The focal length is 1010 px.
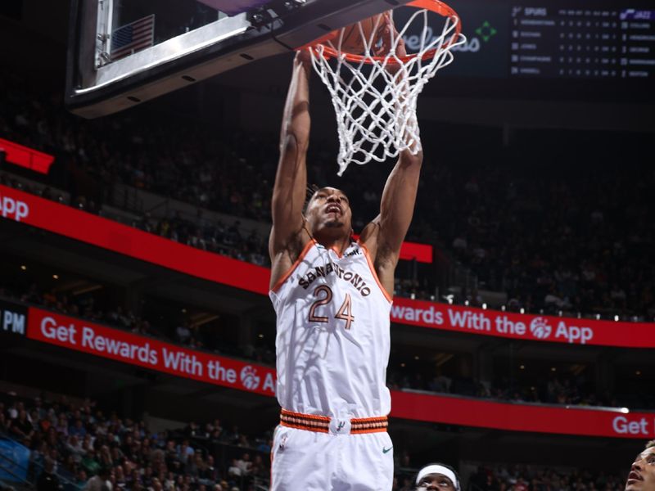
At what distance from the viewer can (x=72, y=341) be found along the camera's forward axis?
18641 mm

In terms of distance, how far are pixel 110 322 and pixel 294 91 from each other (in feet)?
51.8

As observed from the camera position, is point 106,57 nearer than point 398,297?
Yes

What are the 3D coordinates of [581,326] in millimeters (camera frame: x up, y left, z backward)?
(-1948, -6142, -24469)

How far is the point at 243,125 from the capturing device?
1144 inches

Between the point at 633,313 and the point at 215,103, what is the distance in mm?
12719

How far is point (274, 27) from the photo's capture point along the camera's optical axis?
4621 millimetres

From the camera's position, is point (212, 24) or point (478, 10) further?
point (478, 10)

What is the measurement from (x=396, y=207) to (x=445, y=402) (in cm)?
1909

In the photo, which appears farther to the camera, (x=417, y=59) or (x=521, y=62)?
(x=521, y=62)

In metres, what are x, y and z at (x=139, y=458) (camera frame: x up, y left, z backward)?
(-3.35, 2.96, -15.93)

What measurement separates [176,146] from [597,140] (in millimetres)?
13106

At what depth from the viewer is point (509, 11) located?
27047mm

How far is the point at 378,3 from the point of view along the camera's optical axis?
4.32 metres

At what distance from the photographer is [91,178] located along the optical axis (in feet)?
69.9

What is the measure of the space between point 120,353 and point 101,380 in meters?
2.83

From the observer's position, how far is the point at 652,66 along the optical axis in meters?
26.2

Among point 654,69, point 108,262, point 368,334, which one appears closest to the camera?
point 368,334

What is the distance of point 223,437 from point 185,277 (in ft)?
12.4

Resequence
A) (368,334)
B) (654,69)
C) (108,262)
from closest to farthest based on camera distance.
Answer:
(368,334) → (108,262) → (654,69)

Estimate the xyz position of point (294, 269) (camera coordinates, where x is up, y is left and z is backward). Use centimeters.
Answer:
(-11, 15, -464)

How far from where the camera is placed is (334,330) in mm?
4508

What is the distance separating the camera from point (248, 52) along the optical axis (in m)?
4.77
